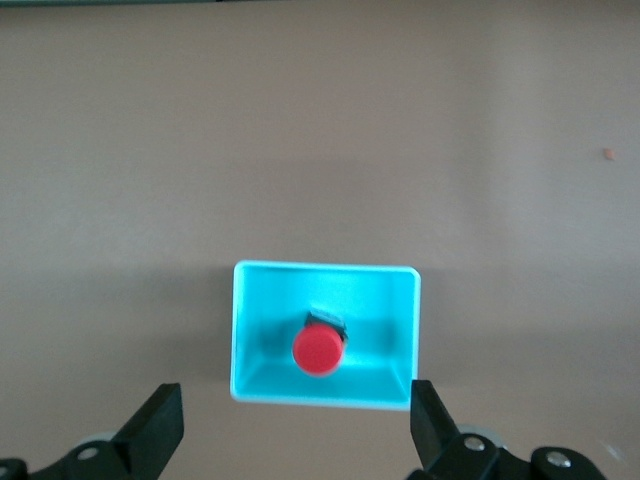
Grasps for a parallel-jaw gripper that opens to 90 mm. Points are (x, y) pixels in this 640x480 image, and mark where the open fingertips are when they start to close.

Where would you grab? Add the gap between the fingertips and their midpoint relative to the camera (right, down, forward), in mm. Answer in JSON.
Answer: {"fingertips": [[284, 333], [355, 350]], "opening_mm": 61, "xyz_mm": [-3, 81, 323]}

